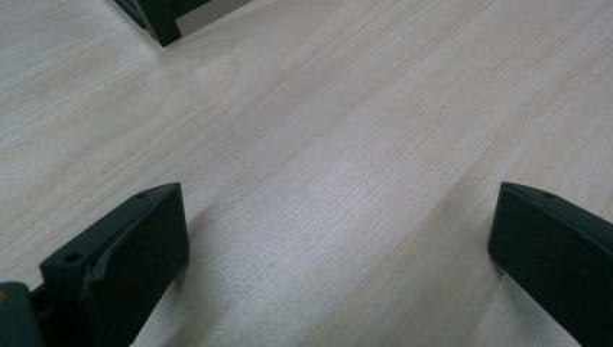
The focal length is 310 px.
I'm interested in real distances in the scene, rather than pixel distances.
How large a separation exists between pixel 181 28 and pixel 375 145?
0.341 ft

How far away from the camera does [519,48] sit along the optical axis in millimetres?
139

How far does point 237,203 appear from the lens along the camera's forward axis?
106 mm

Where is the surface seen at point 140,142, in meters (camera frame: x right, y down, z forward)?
(-0.062, -0.012, 0.117)

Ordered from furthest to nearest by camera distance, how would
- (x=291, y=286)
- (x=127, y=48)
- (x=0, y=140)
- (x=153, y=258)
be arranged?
(x=127, y=48) → (x=0, y=140) → (x=291, y=286) → (x=153, y=258)

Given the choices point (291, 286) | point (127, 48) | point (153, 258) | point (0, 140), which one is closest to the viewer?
point (153, 258)

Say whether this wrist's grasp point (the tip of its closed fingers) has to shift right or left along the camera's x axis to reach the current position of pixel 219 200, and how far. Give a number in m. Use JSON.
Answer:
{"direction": "left", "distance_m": 0.039}

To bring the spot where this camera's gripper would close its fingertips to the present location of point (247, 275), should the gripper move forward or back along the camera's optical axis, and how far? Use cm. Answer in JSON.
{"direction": "back", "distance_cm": 1.7}

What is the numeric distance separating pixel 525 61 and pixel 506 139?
1.76 inches

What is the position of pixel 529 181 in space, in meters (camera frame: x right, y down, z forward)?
(0.079, 0.003, 0.110)

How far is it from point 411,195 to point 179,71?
0.347 feet

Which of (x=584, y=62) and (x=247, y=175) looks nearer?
(x=247, y=175)

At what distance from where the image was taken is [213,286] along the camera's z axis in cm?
9.5

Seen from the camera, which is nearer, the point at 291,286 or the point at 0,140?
the point at 291,286

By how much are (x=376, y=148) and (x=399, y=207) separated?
2.4 centimetres

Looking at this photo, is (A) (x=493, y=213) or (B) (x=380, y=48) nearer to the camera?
(A) (x=493, y=213)

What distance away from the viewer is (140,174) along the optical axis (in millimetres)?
111

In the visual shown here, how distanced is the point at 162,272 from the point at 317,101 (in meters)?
0.083

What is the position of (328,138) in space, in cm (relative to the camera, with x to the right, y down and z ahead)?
(0.8, -1.3, 11.8)

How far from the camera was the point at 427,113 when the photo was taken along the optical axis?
123 millimetres

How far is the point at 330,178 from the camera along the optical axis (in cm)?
11.0

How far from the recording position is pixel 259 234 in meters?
0.102

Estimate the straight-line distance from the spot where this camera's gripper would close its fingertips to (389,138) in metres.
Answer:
0.030

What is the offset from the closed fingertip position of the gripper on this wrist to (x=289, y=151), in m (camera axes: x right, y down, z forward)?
(-0.016, -0.016, 0.002)

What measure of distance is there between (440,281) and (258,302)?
55 millimetres

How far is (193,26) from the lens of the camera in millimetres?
144

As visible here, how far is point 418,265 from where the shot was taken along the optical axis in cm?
9.7
